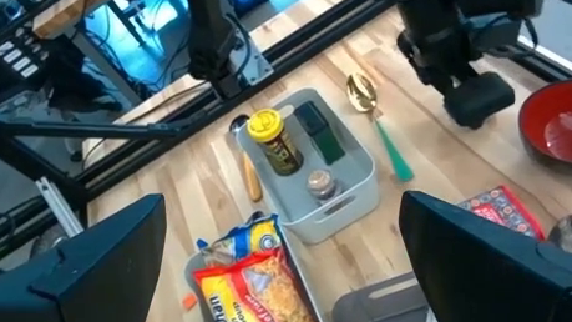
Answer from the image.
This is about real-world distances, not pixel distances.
**how far is it point [490, 306] to point [288, 209]
A rough figure will do.**
51 cm

**Point [288, 209] nearer to the lens than point [64, 49]? Return a boolean.**
true

**So which is further, point [357, 64] or point [228, 283]?**
point [357, 64]

**How far apart are point [228, 283] and point [515, 80] in real space, point to point? A rough figure will do.**
46 cm

**Note to self: check how much farther point [515, 80] is from the camera than point [490, 306]. A rough figure will do.**
49 cm

**How far into the scene is point [475, 97], counting from the camera? A rough figure will do.**
44 cm

**What's the length of the vector from point [475, 97] to point [357, 64]? A rough figure will do.**
29 cm

